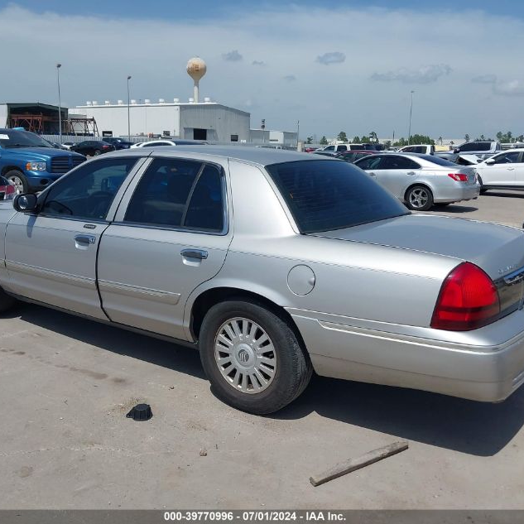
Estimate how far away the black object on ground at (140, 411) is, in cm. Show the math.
Endpoints: (125, 414), (152, 414)
Real span ~ 17.1 cm
Apparent span = 152 - 125 = 27 px
Focal length ~ 590 px
Depth = focal length * real span / apparent span = 590 * 17.1 / 27 = 373.7 cm
